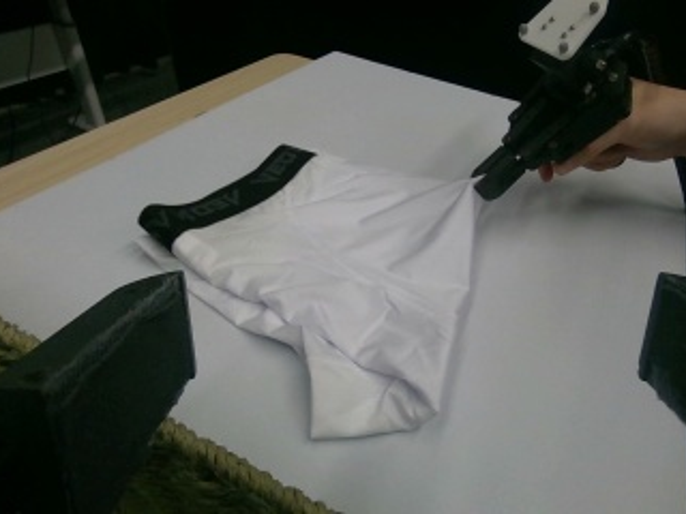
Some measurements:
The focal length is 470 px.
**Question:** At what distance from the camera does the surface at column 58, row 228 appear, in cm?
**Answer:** 37.6 cm

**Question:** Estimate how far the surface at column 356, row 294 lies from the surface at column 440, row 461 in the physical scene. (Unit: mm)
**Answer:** 119 mm

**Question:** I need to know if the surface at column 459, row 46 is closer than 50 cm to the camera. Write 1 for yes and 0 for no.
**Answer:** 0

